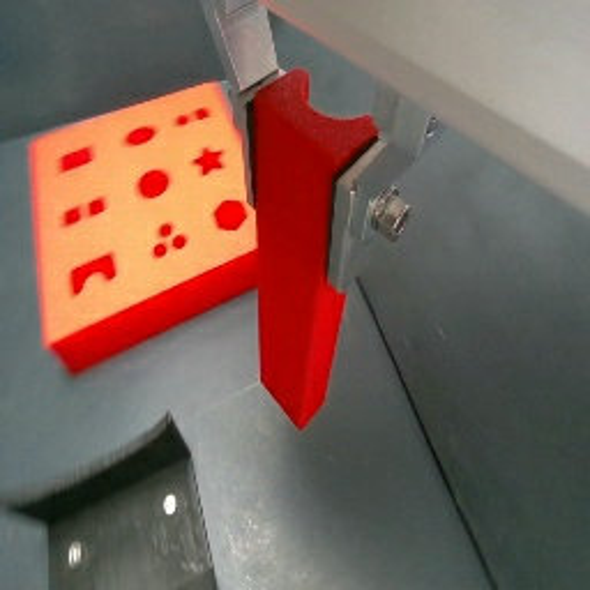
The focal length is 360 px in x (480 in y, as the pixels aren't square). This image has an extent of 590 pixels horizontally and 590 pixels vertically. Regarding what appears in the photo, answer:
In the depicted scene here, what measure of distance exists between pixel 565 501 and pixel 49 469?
41.5 cm

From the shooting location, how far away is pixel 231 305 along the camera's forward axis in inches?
15.45

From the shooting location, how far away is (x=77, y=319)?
32.5 centimetres

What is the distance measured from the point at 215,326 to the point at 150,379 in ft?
0.24

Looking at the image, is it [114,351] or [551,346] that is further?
[114,351]

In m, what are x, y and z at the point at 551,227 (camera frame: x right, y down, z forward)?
(0.206, -0.040, 0.278)

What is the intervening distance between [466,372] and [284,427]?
0.545 feet

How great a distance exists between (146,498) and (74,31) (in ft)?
1.49

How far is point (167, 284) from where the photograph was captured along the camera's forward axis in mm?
342

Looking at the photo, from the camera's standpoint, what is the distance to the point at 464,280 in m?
0.32

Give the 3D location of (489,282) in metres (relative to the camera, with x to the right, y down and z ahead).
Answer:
(0.172, -0.008, 0.305)

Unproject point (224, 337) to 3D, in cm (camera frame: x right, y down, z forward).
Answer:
(-6.6, 3.3, 37.6)

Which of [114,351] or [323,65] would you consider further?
[323,65]

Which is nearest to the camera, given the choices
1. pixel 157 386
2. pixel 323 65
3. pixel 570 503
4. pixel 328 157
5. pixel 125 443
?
pixel 328 157

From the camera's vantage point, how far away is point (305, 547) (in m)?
0.29

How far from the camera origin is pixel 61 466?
0.32m

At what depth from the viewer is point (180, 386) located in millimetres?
352

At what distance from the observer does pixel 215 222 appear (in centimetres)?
37.6

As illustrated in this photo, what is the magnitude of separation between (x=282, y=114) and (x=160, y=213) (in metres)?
0.29

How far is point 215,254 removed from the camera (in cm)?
35.7

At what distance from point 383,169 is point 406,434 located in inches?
10.66

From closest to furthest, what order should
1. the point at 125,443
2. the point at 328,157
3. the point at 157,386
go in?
the point at 328,157 → the point at 125,443 → the point at 157,386

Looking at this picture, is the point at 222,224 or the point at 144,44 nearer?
the point at 222,224
